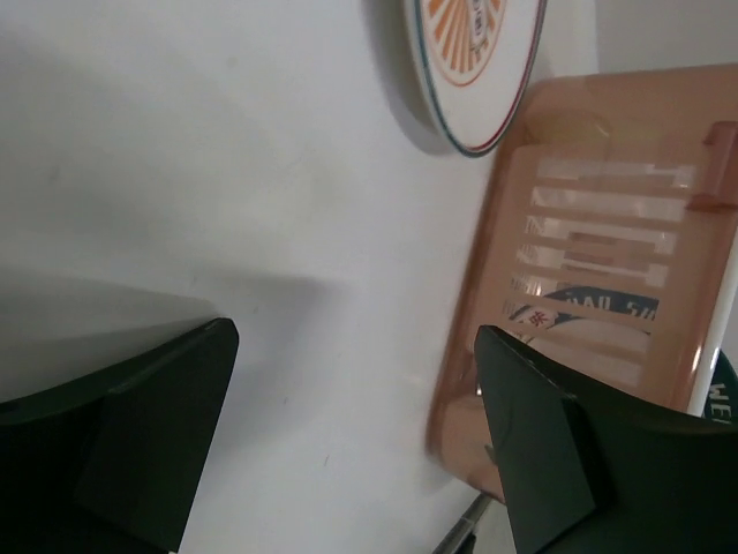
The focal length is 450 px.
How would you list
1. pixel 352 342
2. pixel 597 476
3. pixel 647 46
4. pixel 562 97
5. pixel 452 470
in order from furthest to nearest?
1. pixel 647 46
2. pixel 452 470
3. pixel 562 97
4. pixel 352 342
5. pixel 597 476

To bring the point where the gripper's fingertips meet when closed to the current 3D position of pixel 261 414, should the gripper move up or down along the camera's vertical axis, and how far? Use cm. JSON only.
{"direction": "down", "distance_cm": 3.5}

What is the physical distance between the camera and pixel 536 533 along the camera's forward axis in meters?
0.093

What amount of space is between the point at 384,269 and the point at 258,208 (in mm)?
102

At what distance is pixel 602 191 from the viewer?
313mm

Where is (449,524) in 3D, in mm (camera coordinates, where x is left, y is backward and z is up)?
(-92, -517, -279)

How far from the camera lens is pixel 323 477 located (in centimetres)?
23.2

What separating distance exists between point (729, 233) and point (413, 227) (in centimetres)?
18.6

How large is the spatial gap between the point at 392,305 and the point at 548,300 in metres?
0.135

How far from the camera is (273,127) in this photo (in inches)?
5.72

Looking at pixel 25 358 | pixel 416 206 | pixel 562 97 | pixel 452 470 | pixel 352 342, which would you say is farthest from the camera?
pixel 452 470

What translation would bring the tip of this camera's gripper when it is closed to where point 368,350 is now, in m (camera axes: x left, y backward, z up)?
(-0.006, -0.094, -0.020)

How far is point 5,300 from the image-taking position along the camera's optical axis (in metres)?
0.091

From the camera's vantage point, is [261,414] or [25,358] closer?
[25,358]

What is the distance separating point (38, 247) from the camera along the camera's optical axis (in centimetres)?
9.4

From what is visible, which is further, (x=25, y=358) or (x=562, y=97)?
(x=562, y=97)

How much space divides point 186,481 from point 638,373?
27.2 cm

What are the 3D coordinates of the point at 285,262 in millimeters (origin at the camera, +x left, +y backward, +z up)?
(31, -166, 7)

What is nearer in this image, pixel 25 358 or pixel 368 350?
pixel 25 358

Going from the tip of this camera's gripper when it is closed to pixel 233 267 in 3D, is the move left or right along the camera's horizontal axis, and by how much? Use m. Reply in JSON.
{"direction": "left", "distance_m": 0.037}

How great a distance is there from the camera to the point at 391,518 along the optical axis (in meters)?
0.338

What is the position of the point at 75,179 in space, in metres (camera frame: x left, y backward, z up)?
(0.064, -0.097, 0.022)

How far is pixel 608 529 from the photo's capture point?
69mm

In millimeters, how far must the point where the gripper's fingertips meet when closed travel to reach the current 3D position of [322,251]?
48

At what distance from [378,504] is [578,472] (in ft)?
0.873

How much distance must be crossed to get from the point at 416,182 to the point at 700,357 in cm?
19.5

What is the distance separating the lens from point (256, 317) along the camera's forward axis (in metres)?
0.159
